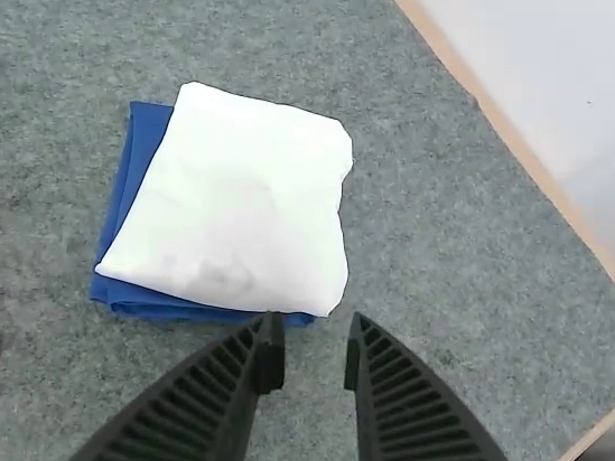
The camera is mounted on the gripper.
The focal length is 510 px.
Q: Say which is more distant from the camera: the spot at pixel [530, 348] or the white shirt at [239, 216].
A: The spot at pixel [530, 348] is the farther one.
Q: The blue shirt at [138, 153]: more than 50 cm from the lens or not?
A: Nope.
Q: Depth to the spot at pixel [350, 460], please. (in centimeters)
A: It's roughly 29.6 cm from the lens.
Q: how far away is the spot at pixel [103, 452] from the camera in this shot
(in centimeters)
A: Depth: 8.1 cm.
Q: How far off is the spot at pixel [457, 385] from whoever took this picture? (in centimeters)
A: The camera is 33.8 cm from the spot at pixel [457, 385].
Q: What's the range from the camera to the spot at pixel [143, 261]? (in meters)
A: Around 0.270 m.
